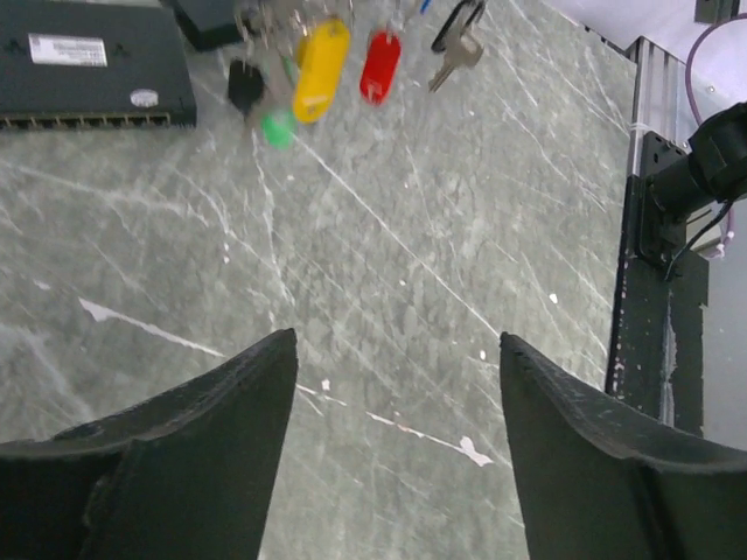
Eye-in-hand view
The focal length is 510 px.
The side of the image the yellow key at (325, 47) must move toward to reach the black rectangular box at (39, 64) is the left.
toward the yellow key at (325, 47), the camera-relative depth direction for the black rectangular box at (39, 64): closer
